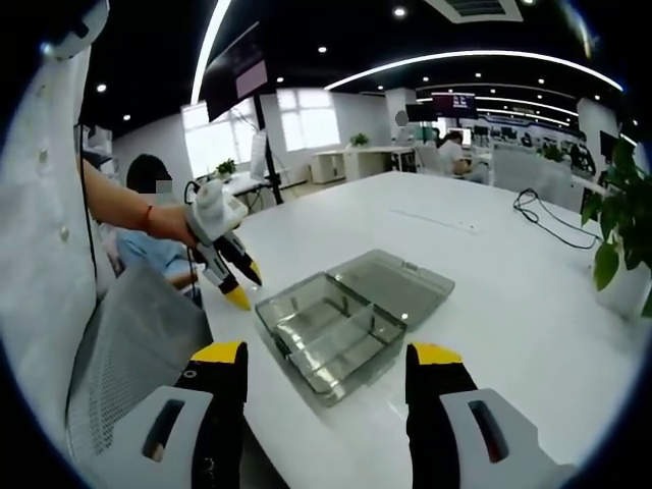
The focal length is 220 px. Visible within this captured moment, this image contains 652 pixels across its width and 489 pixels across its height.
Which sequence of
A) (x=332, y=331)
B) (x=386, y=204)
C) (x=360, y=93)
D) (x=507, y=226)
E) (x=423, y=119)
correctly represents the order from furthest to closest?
(x=360, y=93)
(x=423, y=119)
(x=386, y=204)
(x=507, y=226)
(x=332, y=331)

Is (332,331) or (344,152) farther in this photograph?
(344,152)

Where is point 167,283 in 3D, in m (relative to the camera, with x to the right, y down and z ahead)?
(-0.271, 0.059, 0.292)

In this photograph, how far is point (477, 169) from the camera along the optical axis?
1.862 metres

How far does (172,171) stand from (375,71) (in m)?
5.205

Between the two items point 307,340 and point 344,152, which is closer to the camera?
point 307,340

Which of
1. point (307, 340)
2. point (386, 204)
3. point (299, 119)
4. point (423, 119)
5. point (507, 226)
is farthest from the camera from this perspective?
point (299, 119)

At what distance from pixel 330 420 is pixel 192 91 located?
18.322 feet

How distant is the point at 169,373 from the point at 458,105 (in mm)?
3074

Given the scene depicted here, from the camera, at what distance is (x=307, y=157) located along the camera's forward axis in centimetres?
517.4

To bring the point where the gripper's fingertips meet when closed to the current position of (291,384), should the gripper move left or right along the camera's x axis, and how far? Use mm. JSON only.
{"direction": "left", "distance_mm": 43}

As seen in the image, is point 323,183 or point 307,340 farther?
point 323,183

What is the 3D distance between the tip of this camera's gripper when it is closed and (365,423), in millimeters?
114

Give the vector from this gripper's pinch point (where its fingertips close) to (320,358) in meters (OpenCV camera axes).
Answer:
(-0.011, 0.061, 0.096)

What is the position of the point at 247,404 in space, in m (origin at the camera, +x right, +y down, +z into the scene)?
(-0.088, 0.173, 0.182)

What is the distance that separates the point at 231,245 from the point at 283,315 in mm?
149

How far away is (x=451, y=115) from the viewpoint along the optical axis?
1.950 metres

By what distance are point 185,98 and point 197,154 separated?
1.527 meters

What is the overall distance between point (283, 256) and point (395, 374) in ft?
1.161

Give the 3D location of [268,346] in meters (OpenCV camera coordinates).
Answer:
(-0.078, 0.131, 0.261)

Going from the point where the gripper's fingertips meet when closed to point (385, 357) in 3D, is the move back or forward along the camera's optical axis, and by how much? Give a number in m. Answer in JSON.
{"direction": "forward", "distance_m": 0.071}

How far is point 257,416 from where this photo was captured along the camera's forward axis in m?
0.170

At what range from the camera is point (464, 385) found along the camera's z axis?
0.166 feet

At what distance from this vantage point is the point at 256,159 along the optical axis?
98.0 centimetres

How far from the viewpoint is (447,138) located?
179.4 centimetres

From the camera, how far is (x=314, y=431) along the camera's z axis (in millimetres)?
153

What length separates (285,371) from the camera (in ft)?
0.732
